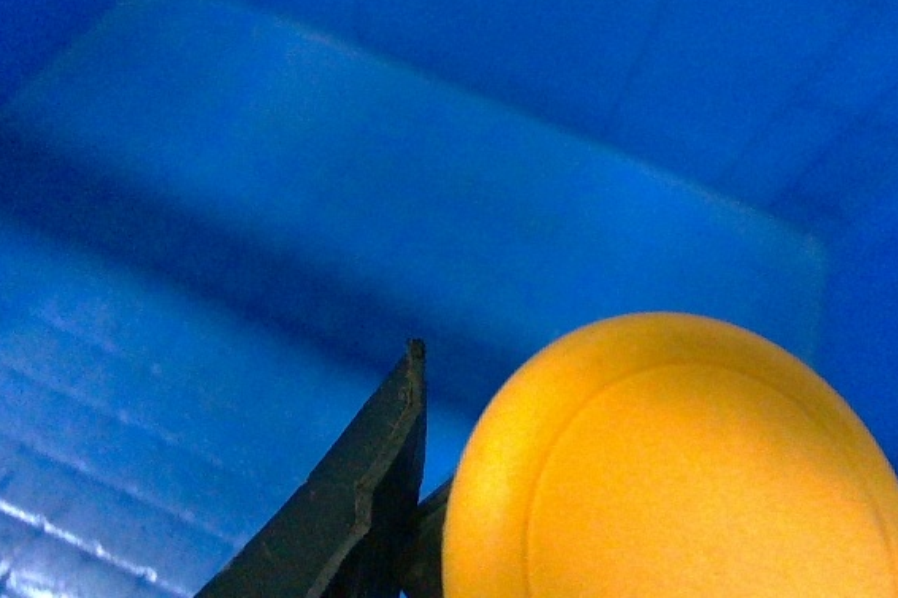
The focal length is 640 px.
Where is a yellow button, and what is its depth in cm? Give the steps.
Location: (665, 456)
Edges: (464, 456), (882, 456)
Apparent size = 882 - 464 = 418 px
Physical size ~ 4.3 cm
Depth = focal length * physical size / apparent size = 640 * 4.3 / 418 = 6.6 cm
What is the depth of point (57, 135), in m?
0.306
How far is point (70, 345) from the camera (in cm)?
26.3
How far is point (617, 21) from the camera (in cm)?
27.2
